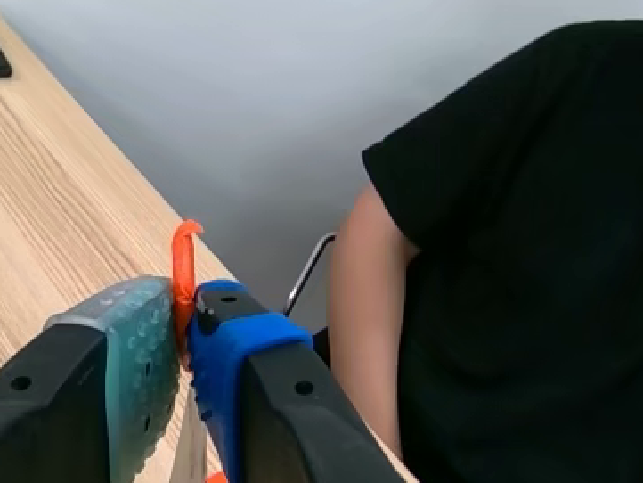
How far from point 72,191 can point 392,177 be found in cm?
31.5

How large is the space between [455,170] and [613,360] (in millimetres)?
221

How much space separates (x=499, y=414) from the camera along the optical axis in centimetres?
66.0

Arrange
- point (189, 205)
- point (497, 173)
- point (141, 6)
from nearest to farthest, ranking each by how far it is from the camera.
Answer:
point (497, 173)
point (141, 6)
point (189, 205)

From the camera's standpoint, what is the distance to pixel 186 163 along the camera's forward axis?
0.930m

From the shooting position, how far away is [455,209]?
697 millimetres

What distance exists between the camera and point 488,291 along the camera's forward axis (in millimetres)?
666

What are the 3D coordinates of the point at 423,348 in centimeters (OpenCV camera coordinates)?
(10.1, 10.9, 71.4)

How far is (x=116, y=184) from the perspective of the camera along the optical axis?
645mm

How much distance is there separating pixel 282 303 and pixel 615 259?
57.6 centimetres

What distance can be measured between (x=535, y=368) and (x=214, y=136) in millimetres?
493

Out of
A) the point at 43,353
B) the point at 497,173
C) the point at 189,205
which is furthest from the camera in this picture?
the point at 189,205

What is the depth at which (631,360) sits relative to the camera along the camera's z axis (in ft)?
2.002

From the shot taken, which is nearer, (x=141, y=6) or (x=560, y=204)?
(x=560, y=204)

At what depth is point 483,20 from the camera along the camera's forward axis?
0.841 metres

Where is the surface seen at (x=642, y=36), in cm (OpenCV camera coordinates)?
(26.9, -17.2, 62.6)

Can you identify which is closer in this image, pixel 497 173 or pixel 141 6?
pixel 497 173

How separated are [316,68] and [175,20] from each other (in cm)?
17.6

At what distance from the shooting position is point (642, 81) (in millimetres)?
606

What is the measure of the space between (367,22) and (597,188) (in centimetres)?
35.5

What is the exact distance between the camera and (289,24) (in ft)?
2.724

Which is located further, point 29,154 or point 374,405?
point 374,405

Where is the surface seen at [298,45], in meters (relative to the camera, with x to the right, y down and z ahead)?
(-0.029, -0.232, 0.846)
